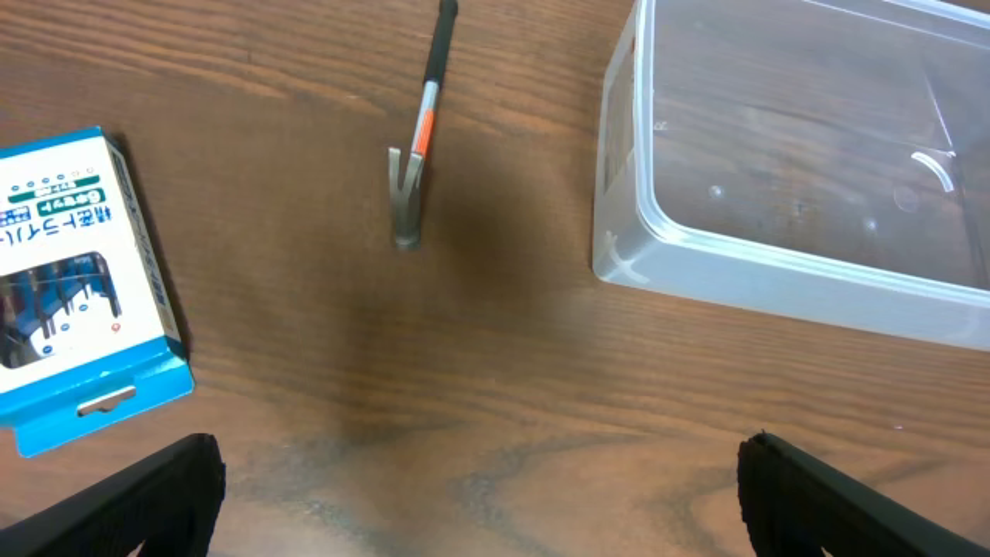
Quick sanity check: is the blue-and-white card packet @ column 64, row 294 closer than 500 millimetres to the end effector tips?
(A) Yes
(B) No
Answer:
A
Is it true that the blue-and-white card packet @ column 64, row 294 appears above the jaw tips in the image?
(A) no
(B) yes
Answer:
B
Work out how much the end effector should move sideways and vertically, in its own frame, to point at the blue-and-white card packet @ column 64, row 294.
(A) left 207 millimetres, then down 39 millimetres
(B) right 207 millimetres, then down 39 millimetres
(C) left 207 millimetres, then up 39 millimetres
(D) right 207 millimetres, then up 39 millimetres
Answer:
A
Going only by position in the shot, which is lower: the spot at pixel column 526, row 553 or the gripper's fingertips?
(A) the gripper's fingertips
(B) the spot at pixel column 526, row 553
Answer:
B
